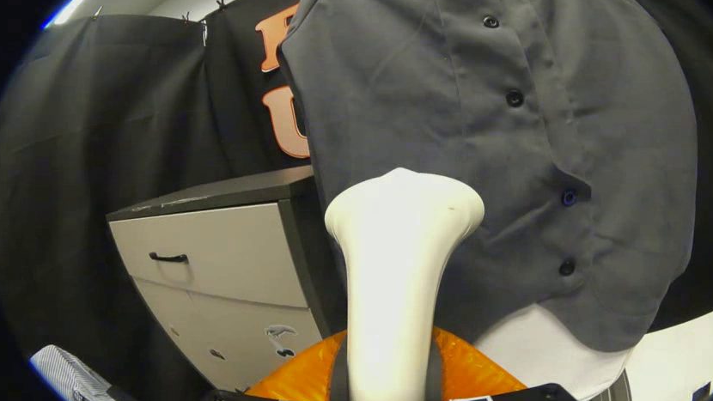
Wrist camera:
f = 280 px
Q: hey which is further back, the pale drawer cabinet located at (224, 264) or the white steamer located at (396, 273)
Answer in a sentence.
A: I think the pale drawer cabinet.
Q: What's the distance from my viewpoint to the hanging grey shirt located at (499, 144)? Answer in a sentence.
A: The hanging grey shirt located at (499, 144) sits about 23.1 centimetres away.
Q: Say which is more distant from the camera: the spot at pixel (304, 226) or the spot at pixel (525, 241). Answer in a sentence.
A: The spot at pixel (304, 226) is the farther one.
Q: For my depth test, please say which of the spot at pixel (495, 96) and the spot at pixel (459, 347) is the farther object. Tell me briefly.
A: The spot at pixel (495, 96).
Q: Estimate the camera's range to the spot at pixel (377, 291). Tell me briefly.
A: Roughly 11.3 centimetres.
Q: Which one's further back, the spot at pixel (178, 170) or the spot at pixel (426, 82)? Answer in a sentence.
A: That's the spot at pixel (178, 170).
